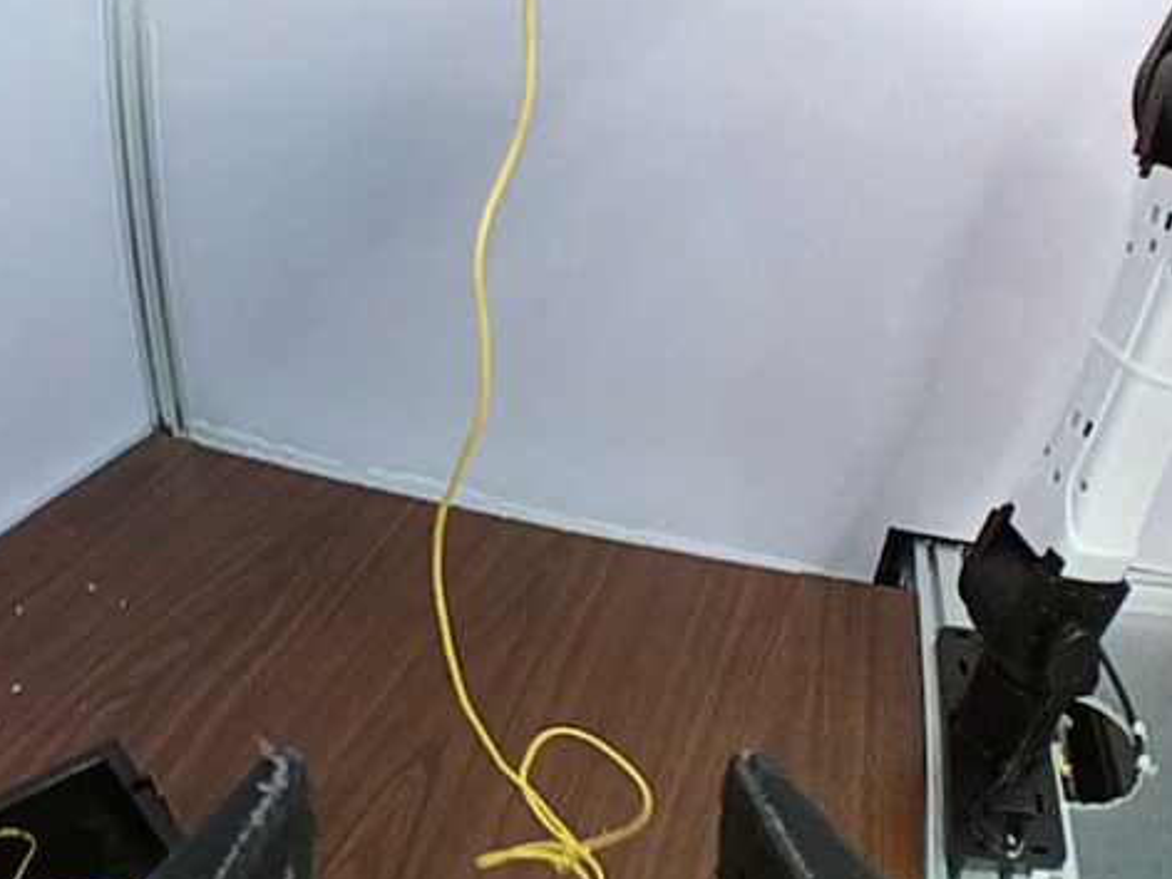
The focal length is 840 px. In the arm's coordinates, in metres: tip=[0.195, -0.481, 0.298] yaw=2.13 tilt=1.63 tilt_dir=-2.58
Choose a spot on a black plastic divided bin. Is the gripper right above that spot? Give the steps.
Black plastic divided bin: pixel (98, 815)
Going straight down, the gripper lands: below the image
Gap right in the image ≈ -0.195 m
Gap up in the image ≈ 0.154 m
Image right, in the arm's axes = (cos(yaw), sin(yaw)) = (cos(2.13), sin(2.13)) = (-0.531, 0.848)
Image up, in the arm's axes = (-sin(yaw), cos(yaw)) = (-0.848, -0.531)
Move = gap right × image right + gap up × image up = -0.195 × (-0.531, 0.848) + 0.154 × (-0.848, -0.531) = (-0.027, -0.247) m
New position = tip + move = (0.195, -0.481) + (-0.027, -0.247) = (0.168, -0.728) m
Length of the move = √((-0.027)² + (-0.247)²) = 0.248 m
Lined up (within 0.02 m)? 0.248 ≥ 0.02, so no
